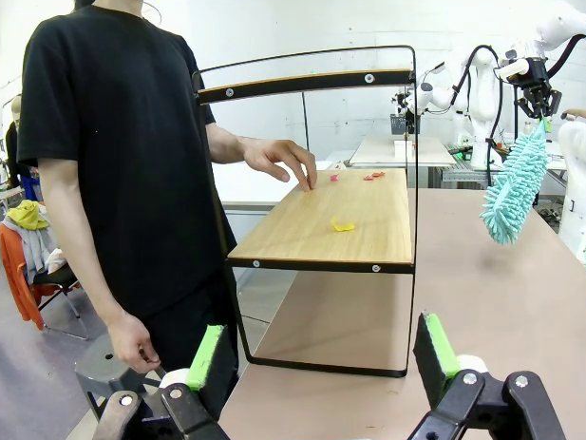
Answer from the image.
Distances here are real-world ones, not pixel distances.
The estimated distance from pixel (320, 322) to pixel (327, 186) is 22.7 centimeters.
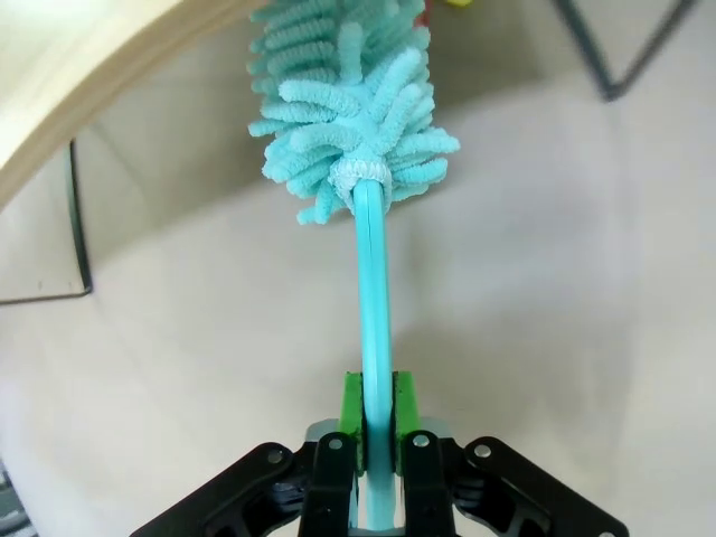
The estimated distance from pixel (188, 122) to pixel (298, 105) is 17.0 centimeters.
